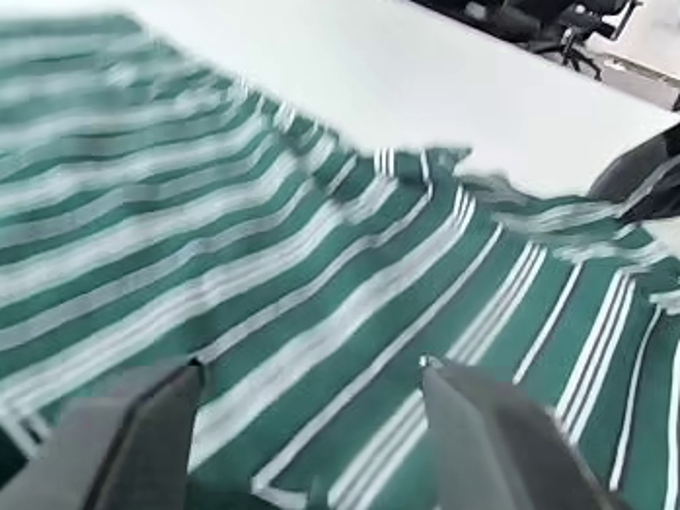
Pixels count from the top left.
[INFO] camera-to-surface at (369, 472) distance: 15 centimeters
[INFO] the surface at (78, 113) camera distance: 26 centimeters
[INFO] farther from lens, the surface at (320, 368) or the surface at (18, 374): the surface at (320, 368)
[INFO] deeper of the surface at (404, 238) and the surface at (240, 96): the surface at (240, 96)
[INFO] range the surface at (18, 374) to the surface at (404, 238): 16 centimeters
